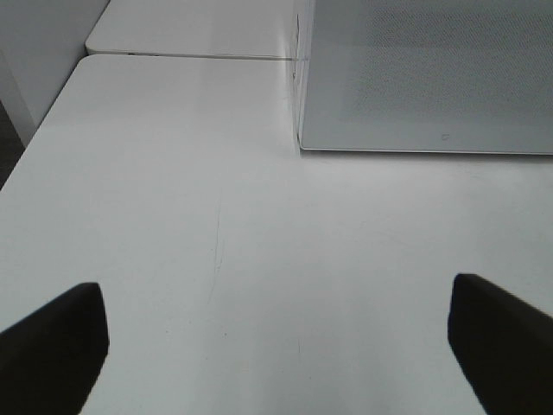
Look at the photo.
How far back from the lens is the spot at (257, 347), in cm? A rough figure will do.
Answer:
37cm
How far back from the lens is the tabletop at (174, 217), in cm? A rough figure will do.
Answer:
47cm
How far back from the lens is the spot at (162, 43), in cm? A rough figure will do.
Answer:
71cm
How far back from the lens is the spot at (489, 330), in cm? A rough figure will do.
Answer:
10cm
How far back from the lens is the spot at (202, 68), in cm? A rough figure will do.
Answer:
67cm
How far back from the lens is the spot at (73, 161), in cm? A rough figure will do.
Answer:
52cm
